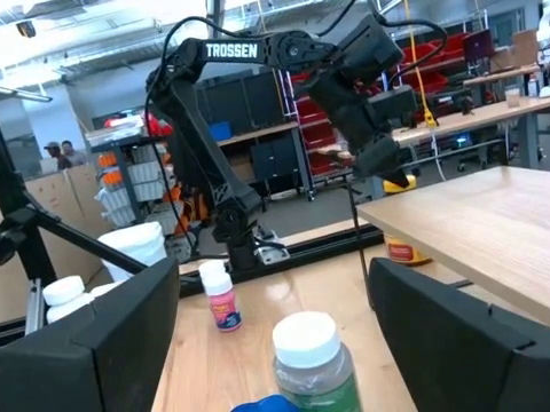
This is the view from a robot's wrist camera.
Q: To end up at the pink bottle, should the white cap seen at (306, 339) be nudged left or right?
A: left
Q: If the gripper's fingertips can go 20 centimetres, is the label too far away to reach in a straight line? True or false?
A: True
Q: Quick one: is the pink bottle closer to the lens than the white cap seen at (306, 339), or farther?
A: farther
